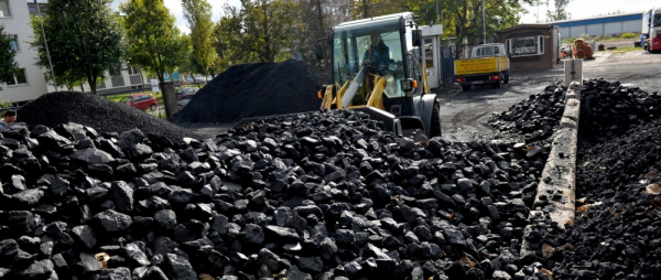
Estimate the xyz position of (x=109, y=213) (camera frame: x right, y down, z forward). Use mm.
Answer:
(-1710, 567, 3738)

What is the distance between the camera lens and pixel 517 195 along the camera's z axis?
6.02 meters

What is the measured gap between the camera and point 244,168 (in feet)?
15.9

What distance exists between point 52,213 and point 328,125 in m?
3.94

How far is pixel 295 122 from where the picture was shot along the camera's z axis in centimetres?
722

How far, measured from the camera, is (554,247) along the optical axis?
4.57 meters

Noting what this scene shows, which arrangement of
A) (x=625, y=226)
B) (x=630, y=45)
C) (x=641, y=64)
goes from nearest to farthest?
(x=625, y=226)
(x=641, y=64)
(x=630, y=45)

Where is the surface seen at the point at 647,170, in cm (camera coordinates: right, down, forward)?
(388, 37, 592)

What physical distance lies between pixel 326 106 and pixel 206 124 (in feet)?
37.1

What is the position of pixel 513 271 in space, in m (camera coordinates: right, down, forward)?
(1.60, 1.15, 4.21)

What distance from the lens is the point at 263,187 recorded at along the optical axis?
4.76m

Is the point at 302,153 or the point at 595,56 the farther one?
the point at 595,56

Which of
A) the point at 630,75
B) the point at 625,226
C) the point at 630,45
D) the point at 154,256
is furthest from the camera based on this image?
the point at 630,45

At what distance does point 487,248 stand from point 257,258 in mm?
2343

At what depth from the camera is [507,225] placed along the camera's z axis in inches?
204

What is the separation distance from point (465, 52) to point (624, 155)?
82.0 feet

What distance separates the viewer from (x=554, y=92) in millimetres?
11703

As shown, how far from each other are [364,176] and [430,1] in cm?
3058

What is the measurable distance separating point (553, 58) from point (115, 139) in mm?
33134

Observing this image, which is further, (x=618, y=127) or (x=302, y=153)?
(x=618, y=127)

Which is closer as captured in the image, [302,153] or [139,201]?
[139,201]

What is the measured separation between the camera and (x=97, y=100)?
941 cm

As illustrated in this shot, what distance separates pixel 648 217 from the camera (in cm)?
438
